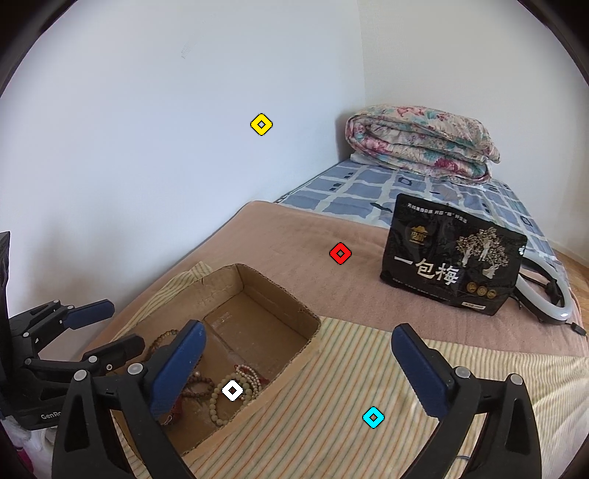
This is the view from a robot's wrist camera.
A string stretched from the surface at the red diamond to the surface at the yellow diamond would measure 16 inches.
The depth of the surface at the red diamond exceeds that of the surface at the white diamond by 8 inches.
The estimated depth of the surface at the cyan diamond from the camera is 8 inches.
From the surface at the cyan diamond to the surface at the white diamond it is 7 inches.
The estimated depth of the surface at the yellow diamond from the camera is 21 inches.
